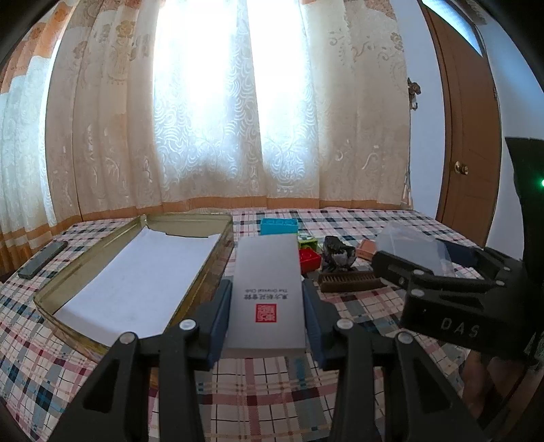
Prompt: What depth would a depth sensor at the camera report for the red seal at 266,313? Tell me briefly.
Response: About 102 mm.

Prompt: Estimate how far from the lens the brown brush at 350,280 is. Tell me briefly.
Response: 245 mm or so.

Prompt: Under 570 mm from the camera, the red brick at 309,258? Return a boolean.
Response: True

Prompt: Looking at this photo, is pixel 175,250 farther from the camera than the open gold tin at 217,268? Return a boolean.
Response: True

Prompt: Under 200 mm from the camera, pixel 92,197? Return a boolean.
Response: False

Prompt: Would you say pixel 340,200 or pixel 225,103 is farther from the camera? Answer in a sentence.
Response: Pixel 340,200 is deeper.

Prompt: How far is pixel 93,166 from me, looking through this camera? Tell me briefly.
Response: About 415 mm from the camera.

Prompt: Is it more than 70 mm from the camera to pixel 295,321? Return a boolean.
Response: True

